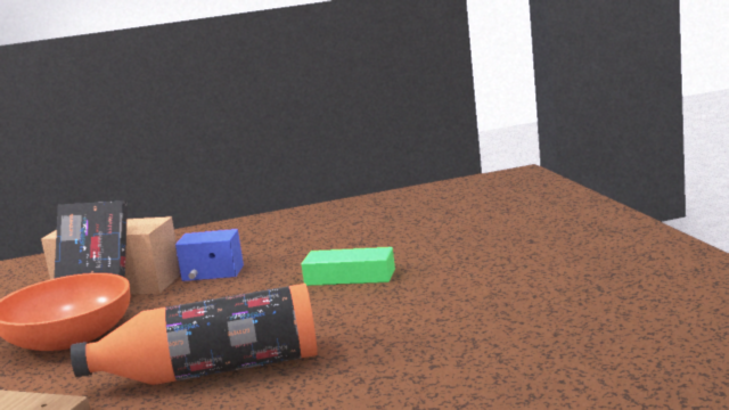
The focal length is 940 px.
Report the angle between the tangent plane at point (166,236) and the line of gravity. 0 degrees
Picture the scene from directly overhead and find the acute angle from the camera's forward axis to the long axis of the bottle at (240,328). 82 degrees
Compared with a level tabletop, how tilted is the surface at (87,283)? 82 degrees
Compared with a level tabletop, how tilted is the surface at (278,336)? 86 degrees
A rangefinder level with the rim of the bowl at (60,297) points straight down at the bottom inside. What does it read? 4.0 cm
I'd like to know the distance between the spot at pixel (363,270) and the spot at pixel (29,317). 36.6 cm
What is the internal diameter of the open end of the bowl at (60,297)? 13.3 cm
